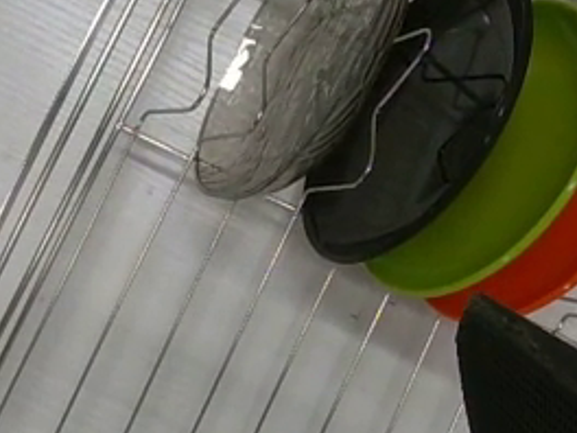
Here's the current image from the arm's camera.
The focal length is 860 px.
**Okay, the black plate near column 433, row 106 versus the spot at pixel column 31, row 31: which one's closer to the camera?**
black plate near column 433, row 106

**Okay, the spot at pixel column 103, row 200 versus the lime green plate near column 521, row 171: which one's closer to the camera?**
lime green plate near column 521, row 171

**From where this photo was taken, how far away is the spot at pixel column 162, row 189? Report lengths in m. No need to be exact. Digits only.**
0.45

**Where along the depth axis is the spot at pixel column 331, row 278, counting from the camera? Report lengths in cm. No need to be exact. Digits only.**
46

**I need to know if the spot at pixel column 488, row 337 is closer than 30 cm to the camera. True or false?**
True

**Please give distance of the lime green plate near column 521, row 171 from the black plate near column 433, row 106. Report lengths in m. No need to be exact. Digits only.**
0.05

